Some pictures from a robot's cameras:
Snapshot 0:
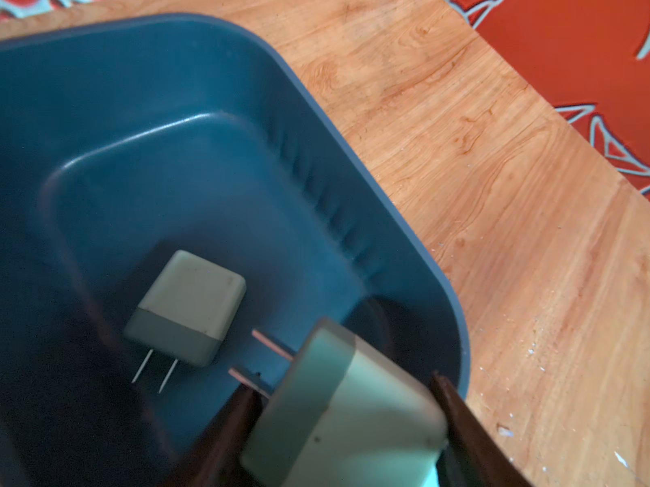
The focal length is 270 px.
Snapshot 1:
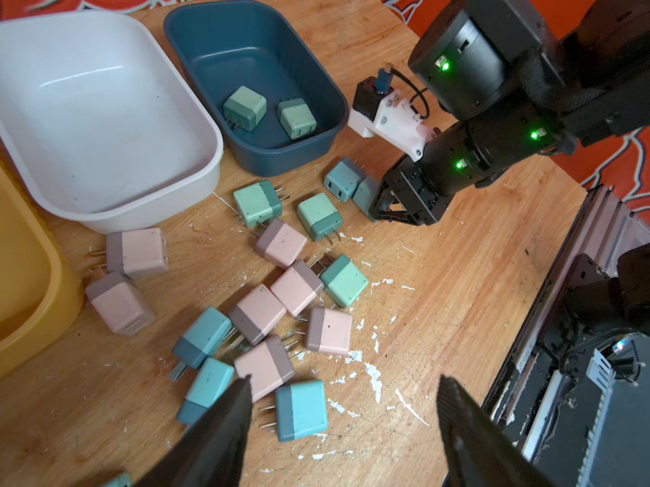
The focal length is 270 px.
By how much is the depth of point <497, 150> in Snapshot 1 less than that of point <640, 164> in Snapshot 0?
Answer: 132 mm
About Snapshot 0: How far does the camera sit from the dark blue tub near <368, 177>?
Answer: Approximately 148 mm
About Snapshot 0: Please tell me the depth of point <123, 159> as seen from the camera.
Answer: Approximately 185 mm
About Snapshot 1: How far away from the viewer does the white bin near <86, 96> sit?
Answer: Approximately 351 mm
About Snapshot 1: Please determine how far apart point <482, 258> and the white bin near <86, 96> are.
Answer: Approximately 565 mm
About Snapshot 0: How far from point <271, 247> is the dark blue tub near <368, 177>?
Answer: Approximately 81 mm
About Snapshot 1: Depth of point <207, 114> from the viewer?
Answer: Approximately 302 mm
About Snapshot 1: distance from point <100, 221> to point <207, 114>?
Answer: Approximately 142 mm
